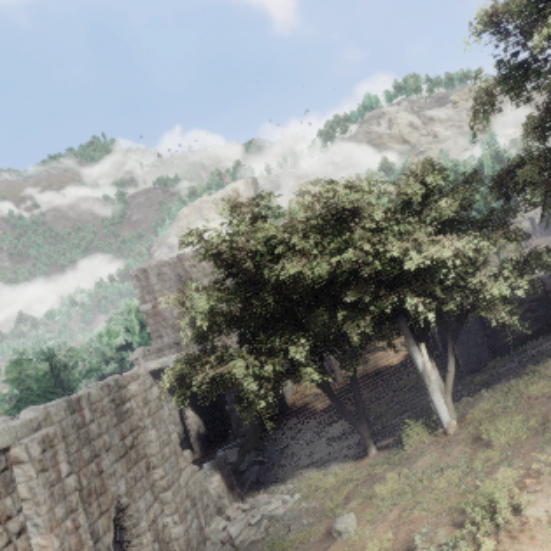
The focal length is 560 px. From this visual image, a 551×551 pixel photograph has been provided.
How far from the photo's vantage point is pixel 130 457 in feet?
53.8

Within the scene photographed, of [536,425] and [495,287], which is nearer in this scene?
[536,425]

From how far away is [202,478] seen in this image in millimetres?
20600

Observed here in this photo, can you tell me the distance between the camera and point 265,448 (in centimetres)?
2680

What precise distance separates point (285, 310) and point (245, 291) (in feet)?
9.85

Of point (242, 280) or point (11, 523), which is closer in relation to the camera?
point (11, 523)

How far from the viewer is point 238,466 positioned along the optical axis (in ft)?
81.8

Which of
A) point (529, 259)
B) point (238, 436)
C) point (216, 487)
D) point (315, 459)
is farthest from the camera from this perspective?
point (238, 436)

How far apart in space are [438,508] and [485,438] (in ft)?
9.33

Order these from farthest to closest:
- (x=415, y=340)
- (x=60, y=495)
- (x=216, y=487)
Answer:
(x=216, y=487), (x=415, y=340), (x=60, y=495)

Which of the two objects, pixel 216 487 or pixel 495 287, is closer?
pixel 495 287

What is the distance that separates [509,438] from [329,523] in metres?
5.60

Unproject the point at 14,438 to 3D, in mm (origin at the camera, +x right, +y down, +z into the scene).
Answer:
(-4899, 3195, 12153)

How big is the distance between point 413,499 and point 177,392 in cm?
912

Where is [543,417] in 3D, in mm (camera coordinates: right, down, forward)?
(7394, 3949, 14308)

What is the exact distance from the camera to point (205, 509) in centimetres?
2006

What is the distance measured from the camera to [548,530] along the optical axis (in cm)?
991

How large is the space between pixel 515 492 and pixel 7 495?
9.95 metres

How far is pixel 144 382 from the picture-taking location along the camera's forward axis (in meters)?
18.1

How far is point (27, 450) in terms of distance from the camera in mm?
12017

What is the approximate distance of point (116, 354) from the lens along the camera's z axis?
4950cm

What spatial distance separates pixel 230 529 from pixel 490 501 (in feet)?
33.4

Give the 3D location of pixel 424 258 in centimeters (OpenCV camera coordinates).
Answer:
(416, -46, 1499)
